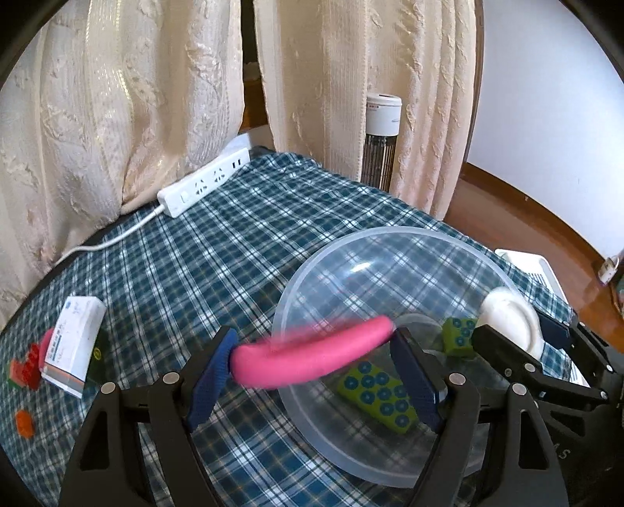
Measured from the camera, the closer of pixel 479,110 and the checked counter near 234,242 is the checked counter near 234,242.
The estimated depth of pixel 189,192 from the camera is 33 centimetres.
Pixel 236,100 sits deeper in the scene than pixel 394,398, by 16 centimetres.
